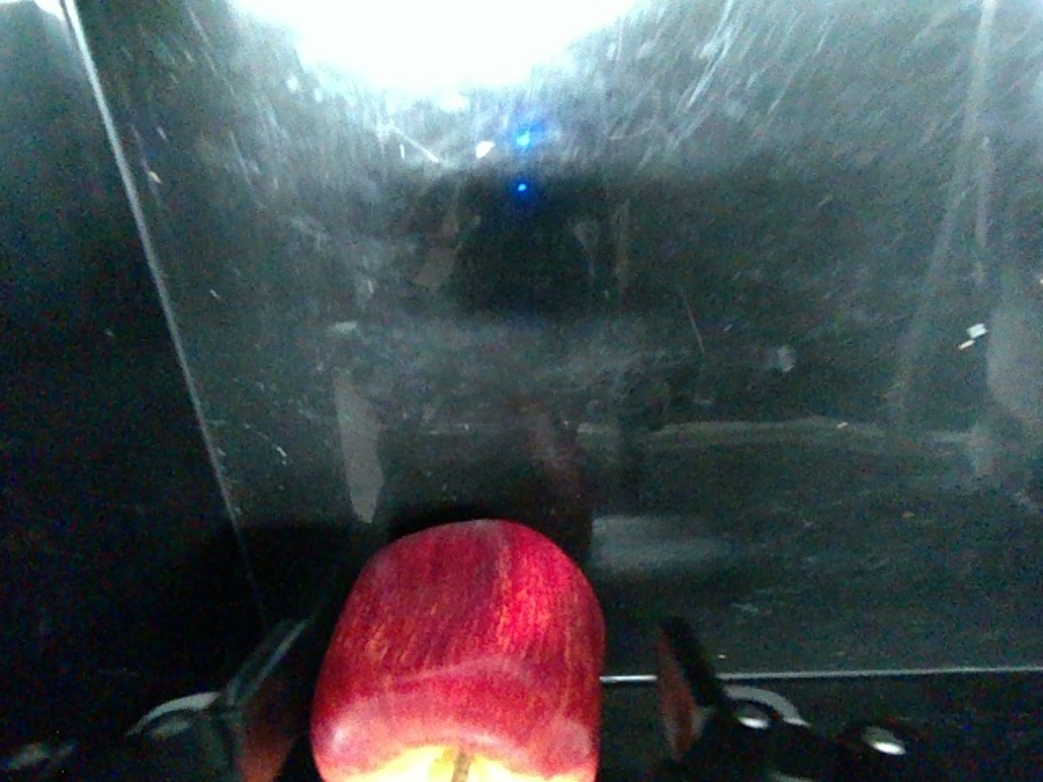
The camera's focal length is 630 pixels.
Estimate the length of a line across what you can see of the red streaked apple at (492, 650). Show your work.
Physical span ≈ 6.1 cm
Opposite edges: (326, 650), (603, 650)
Apparent span = 603 − 326 = 277 px
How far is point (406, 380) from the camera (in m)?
0.160
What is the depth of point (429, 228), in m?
0.143
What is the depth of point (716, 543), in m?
0.178
